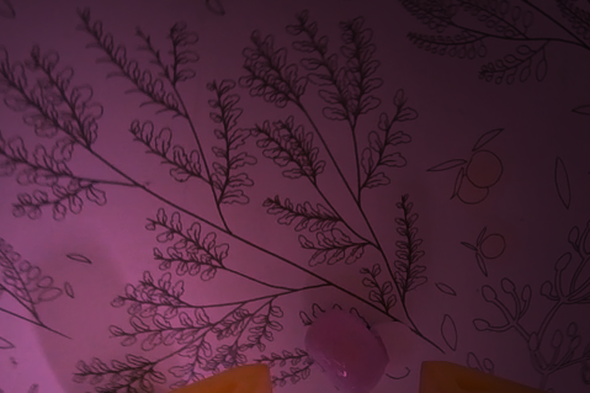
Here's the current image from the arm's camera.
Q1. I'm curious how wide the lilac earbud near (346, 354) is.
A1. 0.015 m

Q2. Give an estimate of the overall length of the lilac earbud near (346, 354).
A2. 0.022 m

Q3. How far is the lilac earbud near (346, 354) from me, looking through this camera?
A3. 0.115 m

